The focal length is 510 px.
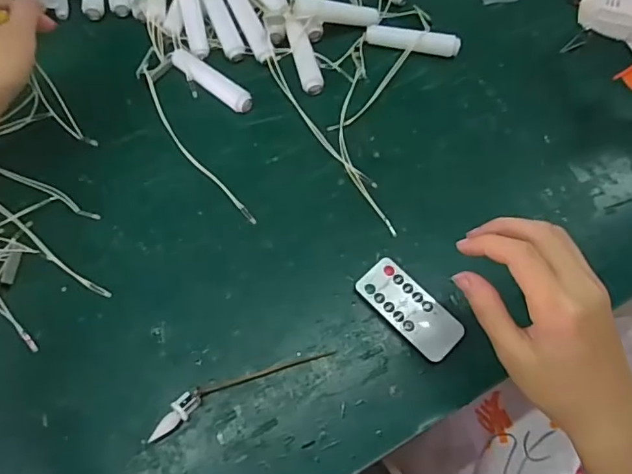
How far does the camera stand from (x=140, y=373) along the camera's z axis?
367 millimetres

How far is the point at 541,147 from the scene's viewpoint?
463 mm

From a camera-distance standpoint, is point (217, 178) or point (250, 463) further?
point (217, 178)

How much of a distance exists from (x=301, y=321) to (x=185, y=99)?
0.759 feet

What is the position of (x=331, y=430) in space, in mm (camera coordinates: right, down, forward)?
(11, 136, 355)

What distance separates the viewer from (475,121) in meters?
0.472

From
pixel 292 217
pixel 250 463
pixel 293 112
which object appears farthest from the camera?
pixel 293 112

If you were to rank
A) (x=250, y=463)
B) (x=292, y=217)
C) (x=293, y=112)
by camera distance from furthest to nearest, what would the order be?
(x=293, y=112) > (x=292, y=217) > (x=250, y=463)

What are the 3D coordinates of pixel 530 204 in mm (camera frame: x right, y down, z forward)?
(187, -28, 441)

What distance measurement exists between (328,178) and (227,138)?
98 mm

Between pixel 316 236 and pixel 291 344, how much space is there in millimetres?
90

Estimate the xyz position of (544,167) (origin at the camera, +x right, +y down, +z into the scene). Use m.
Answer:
(0.207, -0.063, 0.459)

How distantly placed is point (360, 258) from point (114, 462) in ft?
0.752

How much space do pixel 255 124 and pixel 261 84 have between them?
0.153ft

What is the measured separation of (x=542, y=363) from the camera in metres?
0.275

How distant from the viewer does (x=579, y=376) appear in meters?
0.265

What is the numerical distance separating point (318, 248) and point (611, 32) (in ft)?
1.070

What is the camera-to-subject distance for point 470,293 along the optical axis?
0.980 ft

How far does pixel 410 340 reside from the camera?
37.7 centimetres

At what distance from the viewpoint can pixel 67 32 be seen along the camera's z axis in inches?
19.87

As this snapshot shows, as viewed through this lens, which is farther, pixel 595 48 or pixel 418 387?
pixel 595 48

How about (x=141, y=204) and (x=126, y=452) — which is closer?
(x=126, y=452)

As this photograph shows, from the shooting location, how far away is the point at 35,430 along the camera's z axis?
34.8 cm
